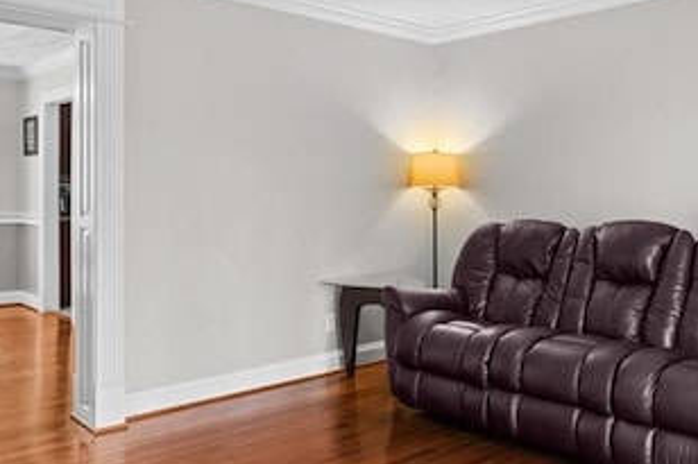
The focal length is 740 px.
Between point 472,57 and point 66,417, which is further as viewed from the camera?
point 472,57

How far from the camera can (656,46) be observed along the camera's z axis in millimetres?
4173

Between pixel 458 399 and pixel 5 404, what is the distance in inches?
102

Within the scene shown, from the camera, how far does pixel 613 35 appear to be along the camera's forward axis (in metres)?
4.37

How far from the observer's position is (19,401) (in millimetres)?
4350

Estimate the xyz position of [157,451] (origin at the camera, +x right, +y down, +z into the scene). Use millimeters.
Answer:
(-892, 1028, 3502)

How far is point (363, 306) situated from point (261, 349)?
0.83 m

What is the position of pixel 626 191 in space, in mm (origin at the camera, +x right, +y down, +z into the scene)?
(1666, -246, 4338)

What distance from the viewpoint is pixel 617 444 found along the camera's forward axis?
9.83 ft

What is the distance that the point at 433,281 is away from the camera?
5.60 m

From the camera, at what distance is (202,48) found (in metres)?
4.21

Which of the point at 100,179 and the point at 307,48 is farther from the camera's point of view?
the point at 307,48

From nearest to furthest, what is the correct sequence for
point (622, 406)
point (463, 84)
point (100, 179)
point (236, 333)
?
point (622, 406), point (100, 179), point (236, 333), point (463, 84)

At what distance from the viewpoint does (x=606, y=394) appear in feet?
9.93

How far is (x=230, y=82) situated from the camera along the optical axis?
4.34 meters

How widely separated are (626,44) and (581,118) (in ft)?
1.71

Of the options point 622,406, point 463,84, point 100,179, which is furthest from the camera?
point 463,84

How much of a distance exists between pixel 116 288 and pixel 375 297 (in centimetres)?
160

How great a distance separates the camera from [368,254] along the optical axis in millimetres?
5220

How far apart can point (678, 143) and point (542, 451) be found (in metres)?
1.93

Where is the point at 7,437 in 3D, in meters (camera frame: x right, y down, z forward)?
(-1.67, 1.01, 3.71)

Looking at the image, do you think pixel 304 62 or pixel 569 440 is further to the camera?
pixel 304 62

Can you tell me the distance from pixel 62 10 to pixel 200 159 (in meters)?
1.07
